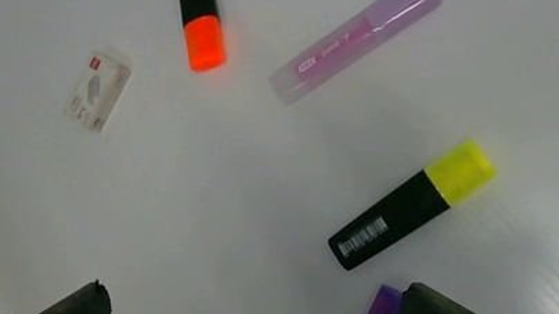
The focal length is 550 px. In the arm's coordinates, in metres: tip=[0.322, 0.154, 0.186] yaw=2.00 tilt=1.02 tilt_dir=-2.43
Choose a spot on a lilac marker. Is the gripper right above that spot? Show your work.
Lilac marker: pixel (357, 36)
Going straight down, the gripper lands at: (391, 283)
Offset right in the image: about -0.015 m
Offset up in the image: about 0.154 m
Image right, in the arm's axes = (cos(yaw), sin(yaw)) = (cos(2.00), sin(2.00)) = (-0.416, 0.909)
Image up, in the arm's axes = (-sin(yaw), cos(yaw)) = (-0.909, -0.416)
Move = offset right * image right + offset up * image up = -0.015 * (-0.416, 0.909) + 0.154 * (-0.909, -0.416) = (-0.134, -0.078) m
Goal = tip + move = (0.322, 0.154) + (-0.134, -0.078) = (0.188, 0.076) m
Distance to move = sqrt((-0.134)^2 + (-0.078)^2) = 0.155 m
Lined up (within 0.02 m)? 0.155 >= 0.02, so no
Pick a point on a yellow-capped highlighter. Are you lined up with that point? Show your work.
Yellow-capped highlighter: pixel (413, 205)
Going straight down, the gripper lands at: (391, 283)
Offset right in the image: about 0.015 m
Offset up in the image: about 0.046 m
Image right, in the arm's axes = (cos(yaw), sin(yaw)) = (cos(2.00), sin(2.00)) = (-0.416, 0.909)
Image up, in the arm's axes = (-sin(yaw), cos(yaw)) = (-0.909, -0.416)
Move = offset right * image right + offset up * image up = 0.015 * (-0.416, 0.909) + 0.046 * (-0.909, -0.416) = (-0.048, -0.006) m
Goal = tip + move = (0.322, 0.154) + (-0.048, -0.006) = (0.274, 0.148) m
Distance to move = sqrt((-0.048)^2 + (-0.006)^2) = 0.048 m
Lined up (within 0.02 m)? 0.048 >= 0.02, so no
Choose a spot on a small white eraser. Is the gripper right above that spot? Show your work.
Small white eraser: pixel (96, 91)
Going straight down, the gripper lands at: (391, 283)
Offset right in the image: about -0.218 m
Offset up in the image: about 0.146 m
Image right, in the arm's axes = (cos(yaw), sin(yaw)) = (cos(2.00), sin(2.00)) = (-0.416, 0.909)
Image up, in the arm's axes = (-sin(yaw), cos(yaw)) = (-0.909, -0.416)
Move = offset right * image right + offset up * image up = -0.218 * (-0.416, 0.909) + 0.146 * (-0.909, -0.416) = (-0.042, -0.259) m
Goal = tip + move = (0.322, 0.154) + (-0.042, -0.259) = (0.280, -0.105) m
Distance to move = sqrt((-0.042)^2 + (-0.259)^2) = 0.262 m
Lined up (within 0.02 m)? 0.262 >= 0.02, so no
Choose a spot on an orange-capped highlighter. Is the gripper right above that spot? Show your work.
Orange-capped highlighter: pixel (197, 0)
Going straight down, the gripper lands at: (391, 283)
Offset right in the image: about -0.128 m
Offset up in the image: about 0.199 m
Image right, in the arm's axes = (cos(yaw), sin(yaw)) = (cos(2.00), sin(2.00)) = (-0.416, 0.909)
Image up, in the arm's axes = (-sin(yaw), cos(yaw)) = (-0.909, -0.416)
Move = offset right * image right + offset up * image up = -0.128 * (-0.416, 0.909) + 0.199 * (-0.909, -0.416) = (-0.128, -0.199) m
Goal = tip + move = (0.322, 0.154) + (-0.128, -0.199) = (0.194, -0.045) m
Distance to move = sqrt((-0.128)^2 + (-0.199)^2) = 0.237 m
Lined up (within 0.02 m)? 0.237 >= 0.02, so no
